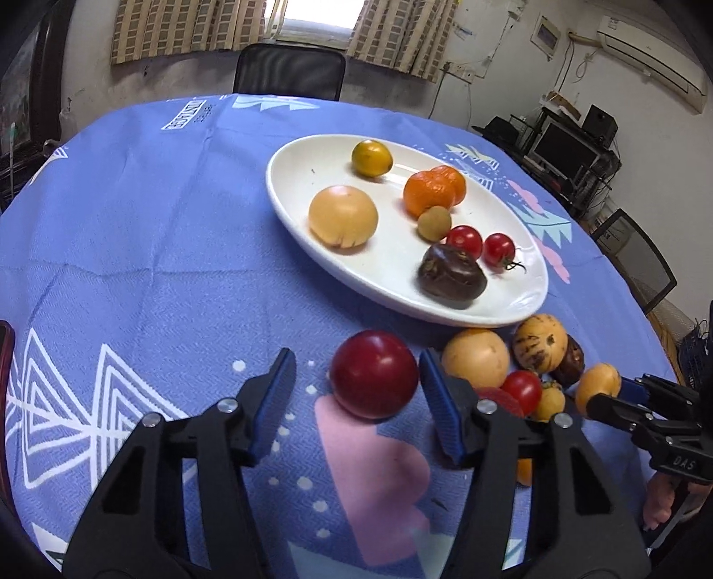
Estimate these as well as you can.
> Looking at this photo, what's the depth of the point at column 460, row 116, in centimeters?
131.4 cm
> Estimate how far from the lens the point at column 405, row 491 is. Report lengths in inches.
3.8 in
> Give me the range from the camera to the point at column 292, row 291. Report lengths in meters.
0.157 m
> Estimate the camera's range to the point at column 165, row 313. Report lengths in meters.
0.121 m
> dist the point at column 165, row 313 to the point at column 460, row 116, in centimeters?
171.2 cm
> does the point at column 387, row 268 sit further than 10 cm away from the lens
yep
